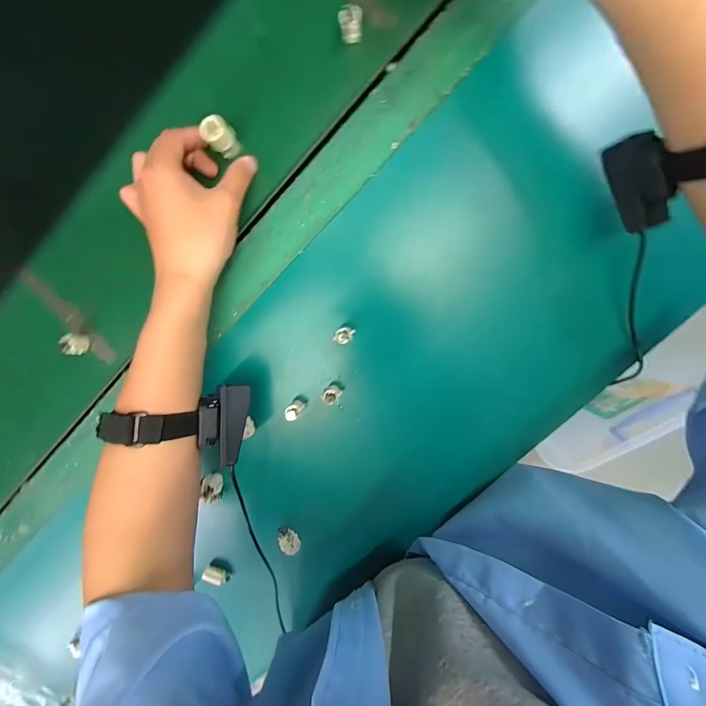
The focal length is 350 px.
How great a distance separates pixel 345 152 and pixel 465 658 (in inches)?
14.98

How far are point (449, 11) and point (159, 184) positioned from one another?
0.280m

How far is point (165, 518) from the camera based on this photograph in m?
0.269

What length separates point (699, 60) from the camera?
0.191 metres

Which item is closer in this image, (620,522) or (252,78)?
(620,522)

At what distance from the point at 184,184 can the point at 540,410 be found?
1.265ft

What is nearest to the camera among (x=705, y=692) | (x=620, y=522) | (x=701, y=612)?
(x=705, y=692)

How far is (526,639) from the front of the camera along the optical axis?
0.196 meters

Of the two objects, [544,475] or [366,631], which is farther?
[544,475]

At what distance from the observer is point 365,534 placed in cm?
38.9

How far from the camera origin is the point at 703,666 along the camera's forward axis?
0.146 meters

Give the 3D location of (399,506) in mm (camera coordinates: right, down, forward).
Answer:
(52, 171, 388)

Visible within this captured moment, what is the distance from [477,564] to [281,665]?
174 mm

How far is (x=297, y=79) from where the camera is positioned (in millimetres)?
353

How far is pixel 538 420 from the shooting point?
35.5 cm

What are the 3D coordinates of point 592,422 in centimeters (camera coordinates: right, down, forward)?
(52.3, 15.3, 76.1)

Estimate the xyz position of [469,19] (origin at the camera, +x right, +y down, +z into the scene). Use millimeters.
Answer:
(97, -280, 291)

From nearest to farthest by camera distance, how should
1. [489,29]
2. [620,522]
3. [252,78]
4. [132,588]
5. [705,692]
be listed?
[705,692] < [620,522] < [132,588] < [489,29] < [252,78]

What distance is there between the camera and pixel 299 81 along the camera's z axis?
1.165 feet

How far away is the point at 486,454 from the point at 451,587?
148 millimetres

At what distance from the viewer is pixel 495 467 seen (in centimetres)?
35.8

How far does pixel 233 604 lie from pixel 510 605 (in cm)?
30.9

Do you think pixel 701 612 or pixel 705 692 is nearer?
pixel 705 692
